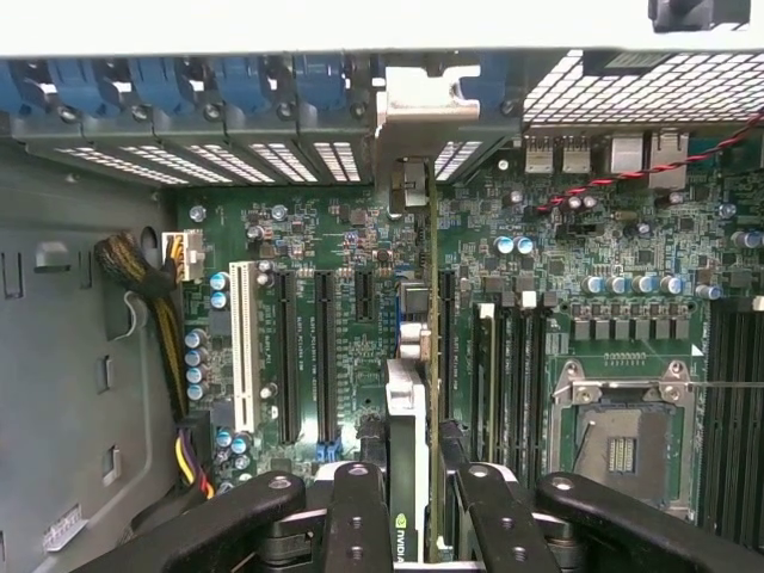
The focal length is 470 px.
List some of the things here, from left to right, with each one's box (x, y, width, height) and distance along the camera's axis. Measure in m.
- blue plastic latch: [48, 58, 73, 59], 0.117 m
- black power cable bundle: [94, 233, 93, 190], 0.173 m
- blue plastic latch: [129, 57, 66, 59], 0.116 m
- green computer motherboard: [178, 146, 586, 373], 0.244 m
- blue plastic latch: [212, 56, 59, 57], 0.117 m
- white PCI slot: [229, 261, 31, 171], 0.233 m
- black PCIe slot: [275, 271, 26, 172], 0.242 m
- blue plastic latch: [294, 54, 52, 57], 0.117 m
- black PCIe slot: [314, 271, 24, 172], 0.239 m
- blue plastic latch: [326, 437, 17, 26], 0.240 m
- black PCIe slot: [355, 270, 20, 52], 0.237 m
- black PCIe slot: [438, 271, 18, 148], 0.236 m
- blue plastic latch: [461, 53, 49, 58], 0.118 m
- black memory slot: [506, 308, 20, 171], 0.242 m
- black memory slot: [526, 308, 22, 178], 0.245 m
- silver capacitor: [581, 276, 23, 19], 0.234 m
- silver capacitor: [660, 276, 23, 19], 0.233 m
- black PCIe slot: [698, 300, 66, 250], 0.250 m

